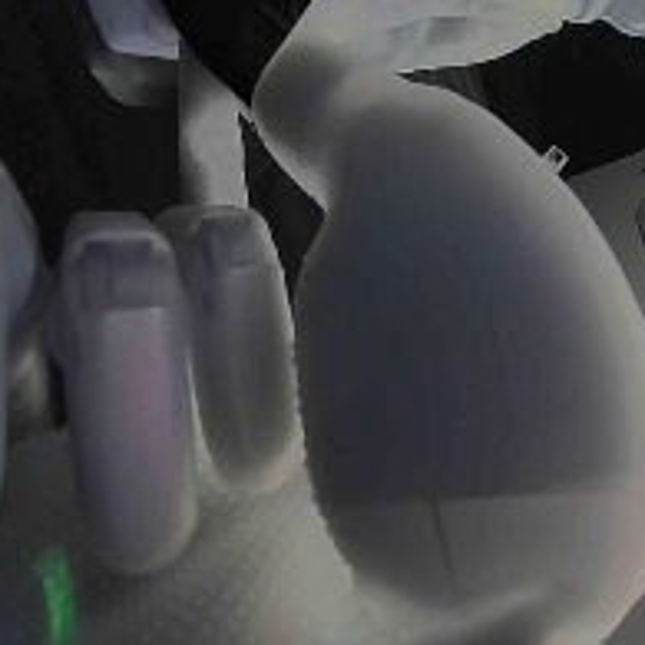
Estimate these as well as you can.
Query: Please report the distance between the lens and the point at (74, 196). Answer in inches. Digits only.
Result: 18.6
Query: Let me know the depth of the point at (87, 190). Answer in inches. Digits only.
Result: 19.2
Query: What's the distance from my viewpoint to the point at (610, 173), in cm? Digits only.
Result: 230.2
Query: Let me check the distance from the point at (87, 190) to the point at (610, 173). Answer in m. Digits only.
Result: 2.778
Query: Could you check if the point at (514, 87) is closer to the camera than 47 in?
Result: no
